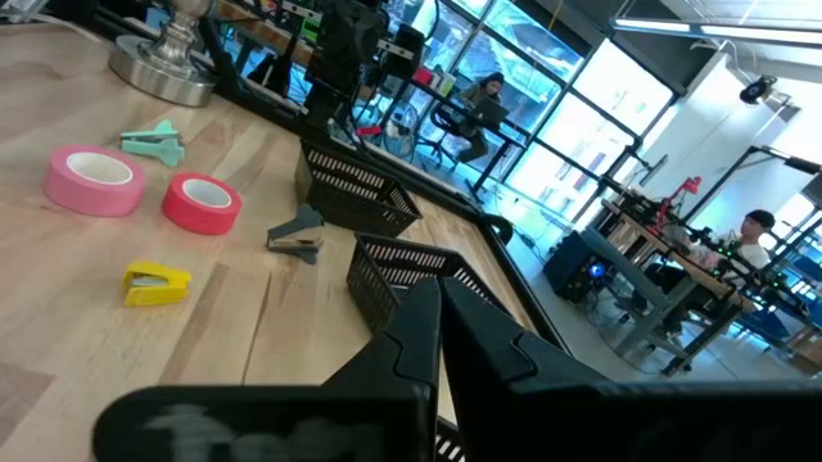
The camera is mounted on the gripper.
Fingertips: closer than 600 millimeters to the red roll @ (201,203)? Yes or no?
yes
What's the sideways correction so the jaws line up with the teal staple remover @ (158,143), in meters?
0.259 meters to the left
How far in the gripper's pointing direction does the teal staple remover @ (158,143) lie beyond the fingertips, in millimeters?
approximately 320 millimeters
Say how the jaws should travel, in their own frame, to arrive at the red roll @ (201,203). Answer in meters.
0.185 meters to the left, 0.047 meters down and 0.241 meters forward
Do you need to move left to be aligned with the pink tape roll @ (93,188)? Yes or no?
yes
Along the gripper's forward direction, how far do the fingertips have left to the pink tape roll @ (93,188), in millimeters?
approximately 195 millimeters
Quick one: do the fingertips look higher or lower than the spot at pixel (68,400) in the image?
higher
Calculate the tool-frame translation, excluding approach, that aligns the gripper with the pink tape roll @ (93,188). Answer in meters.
0.239 meters to the left and 0.021 meters down
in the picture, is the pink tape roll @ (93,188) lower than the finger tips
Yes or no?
no
